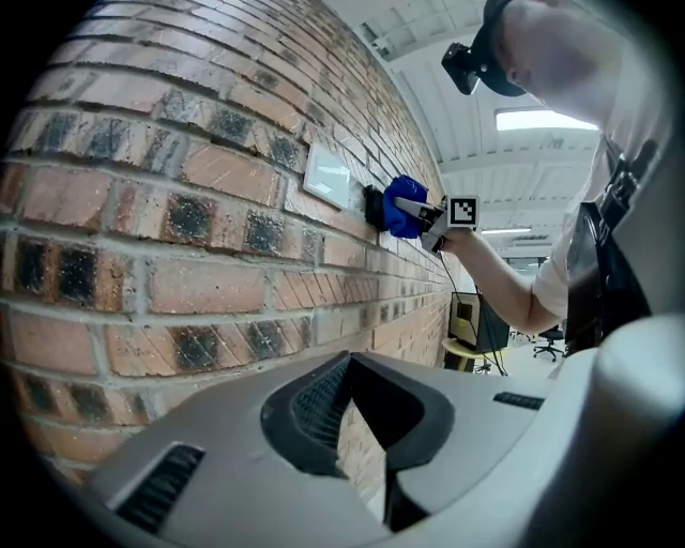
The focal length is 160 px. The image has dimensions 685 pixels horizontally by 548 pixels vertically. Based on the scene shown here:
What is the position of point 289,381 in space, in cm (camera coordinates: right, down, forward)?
(-2.7, 5.4, 6.9)

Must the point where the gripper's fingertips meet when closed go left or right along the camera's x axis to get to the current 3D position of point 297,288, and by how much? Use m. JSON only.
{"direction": "left", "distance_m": 0.070}

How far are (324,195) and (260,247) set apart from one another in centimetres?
12.9

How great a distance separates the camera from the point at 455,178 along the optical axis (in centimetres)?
202.7

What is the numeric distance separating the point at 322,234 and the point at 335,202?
61 millimetres

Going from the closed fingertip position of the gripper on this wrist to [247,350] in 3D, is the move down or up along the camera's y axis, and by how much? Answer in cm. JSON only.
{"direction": "down", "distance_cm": 3.4}

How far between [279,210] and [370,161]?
30.4 centimetres

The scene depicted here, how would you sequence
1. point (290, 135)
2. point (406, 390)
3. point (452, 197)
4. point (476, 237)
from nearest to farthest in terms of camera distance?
point (406, 390), point (290, 135), point (452, 197), point (476, 237)

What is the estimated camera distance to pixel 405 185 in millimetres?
326

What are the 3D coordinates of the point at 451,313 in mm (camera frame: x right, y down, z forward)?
(1069, 404, 1420)

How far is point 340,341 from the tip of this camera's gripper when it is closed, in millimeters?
183

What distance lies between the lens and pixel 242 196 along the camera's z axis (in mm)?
150

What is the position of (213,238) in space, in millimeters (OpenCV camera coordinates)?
(-127, -34, 131)

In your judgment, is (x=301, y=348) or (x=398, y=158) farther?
(x=398, y=158)

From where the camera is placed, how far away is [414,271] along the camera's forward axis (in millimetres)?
607

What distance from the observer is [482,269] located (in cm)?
29.3

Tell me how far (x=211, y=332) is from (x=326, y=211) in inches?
8.80

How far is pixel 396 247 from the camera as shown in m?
0.46

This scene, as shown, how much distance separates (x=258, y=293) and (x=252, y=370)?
93 mm

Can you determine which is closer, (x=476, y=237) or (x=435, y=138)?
(x=476, y=237)

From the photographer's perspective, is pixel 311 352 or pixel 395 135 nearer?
pixel 311 352

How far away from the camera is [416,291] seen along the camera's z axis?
63.7 cm

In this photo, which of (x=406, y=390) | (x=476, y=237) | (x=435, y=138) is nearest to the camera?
(x=406, y=390)

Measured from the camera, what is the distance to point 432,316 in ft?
3.17

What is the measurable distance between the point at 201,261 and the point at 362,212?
0.29m

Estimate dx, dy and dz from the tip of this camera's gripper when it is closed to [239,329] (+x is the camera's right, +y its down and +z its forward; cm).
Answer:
(-12.0, 0.7, 4.0)

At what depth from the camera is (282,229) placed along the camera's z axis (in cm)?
19.0
